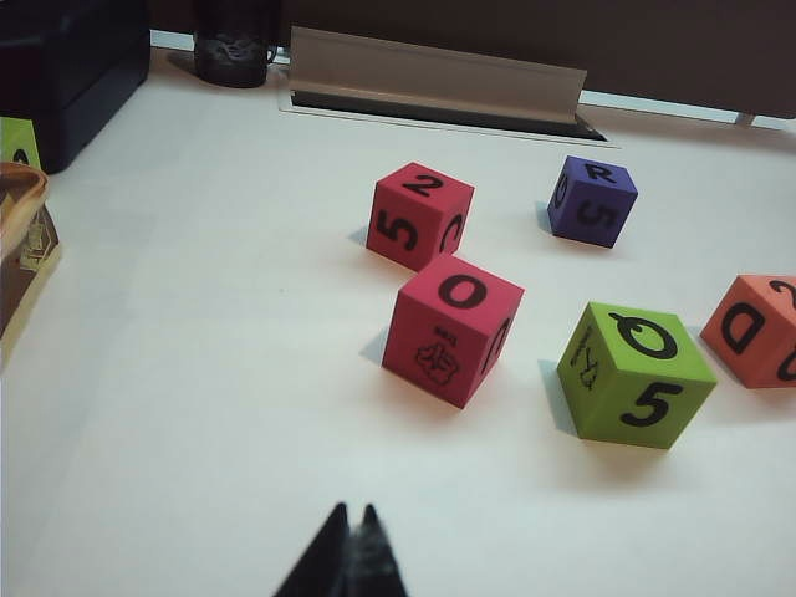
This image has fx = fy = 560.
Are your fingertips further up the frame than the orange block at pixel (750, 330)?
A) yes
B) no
B)
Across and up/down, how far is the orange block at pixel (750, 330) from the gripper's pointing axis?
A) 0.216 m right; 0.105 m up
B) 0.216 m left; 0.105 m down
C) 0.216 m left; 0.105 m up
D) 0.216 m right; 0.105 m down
D)
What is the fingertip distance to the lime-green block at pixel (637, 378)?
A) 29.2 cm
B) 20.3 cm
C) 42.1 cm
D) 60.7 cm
B)
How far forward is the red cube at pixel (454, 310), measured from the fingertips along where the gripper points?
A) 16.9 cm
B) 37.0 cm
A)
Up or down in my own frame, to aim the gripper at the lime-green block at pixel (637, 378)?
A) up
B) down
B)
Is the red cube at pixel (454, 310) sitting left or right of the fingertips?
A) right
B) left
A)
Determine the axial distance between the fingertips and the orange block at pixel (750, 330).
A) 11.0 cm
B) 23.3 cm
B)
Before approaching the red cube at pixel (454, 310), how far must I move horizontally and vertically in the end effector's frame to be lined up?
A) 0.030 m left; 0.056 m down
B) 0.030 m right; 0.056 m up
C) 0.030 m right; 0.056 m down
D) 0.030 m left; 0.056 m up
C)
